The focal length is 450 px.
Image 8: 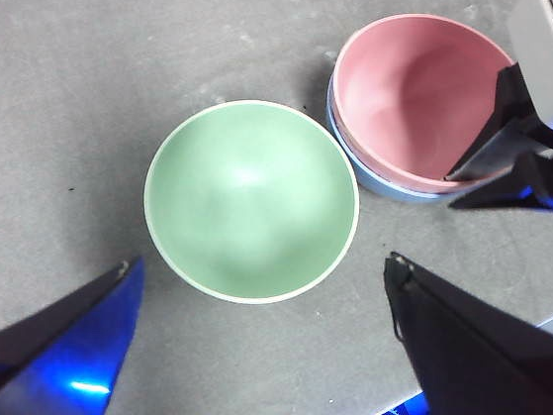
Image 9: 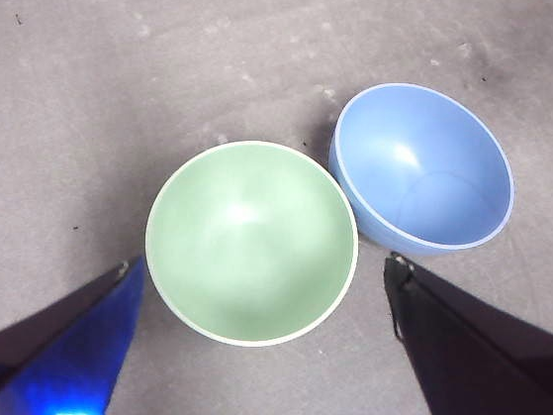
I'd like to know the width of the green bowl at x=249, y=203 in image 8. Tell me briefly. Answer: Approximately 15.1 centimetres.
